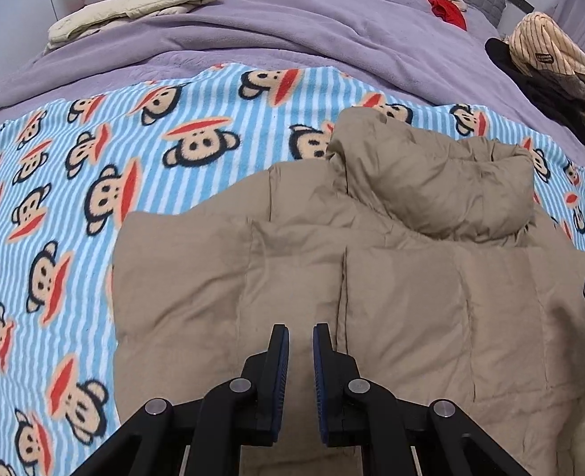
For the spot at (x=96, y=421) and the purple blanket seen at (x=299, y=29), which is farther from the camera?
Answer: purple blanket seen at (x=299, y=29)
Let me know the depth of the spot at (x=524, y=372). [centimetres] No need to be exact.
Answer: 14
Straight-line distance, the purple blanket seen at (x=299, y=29) to the spot at (x=498, y=90)? [centimetres] No need to be exact.
Answer: 42
